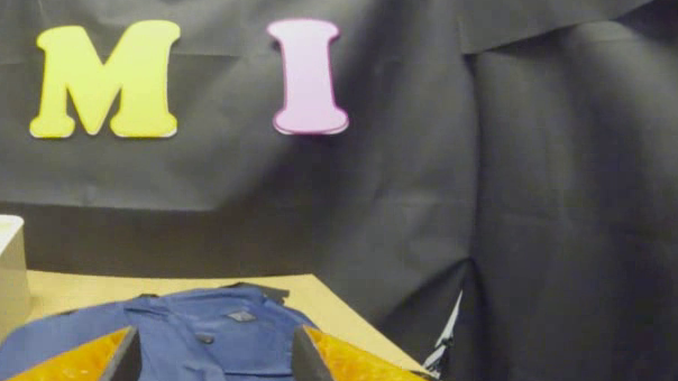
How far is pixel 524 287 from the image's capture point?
2.350ft

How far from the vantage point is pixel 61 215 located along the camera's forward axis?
2.033 ft

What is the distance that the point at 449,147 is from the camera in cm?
85.8

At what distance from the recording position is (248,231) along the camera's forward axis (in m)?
0.779

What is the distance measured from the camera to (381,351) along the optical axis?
535 millimetres

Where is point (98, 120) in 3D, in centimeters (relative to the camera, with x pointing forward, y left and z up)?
(64.6, 49.4, 17.7)

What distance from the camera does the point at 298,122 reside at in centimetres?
76.5

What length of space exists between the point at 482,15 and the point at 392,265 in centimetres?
72.3

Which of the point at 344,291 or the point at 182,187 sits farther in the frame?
the point at 344,291

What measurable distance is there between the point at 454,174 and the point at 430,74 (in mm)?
270

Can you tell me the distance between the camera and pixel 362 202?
0.861 meters

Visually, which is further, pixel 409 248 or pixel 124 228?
pixel 409 248

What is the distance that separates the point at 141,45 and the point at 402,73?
0.605 m

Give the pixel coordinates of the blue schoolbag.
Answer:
[189,360]

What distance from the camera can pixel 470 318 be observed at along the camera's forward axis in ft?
2.834

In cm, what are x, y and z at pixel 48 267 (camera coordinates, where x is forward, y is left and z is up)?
(62.7, 63.8, -20.4)

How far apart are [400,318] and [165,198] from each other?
67.1 centimetres
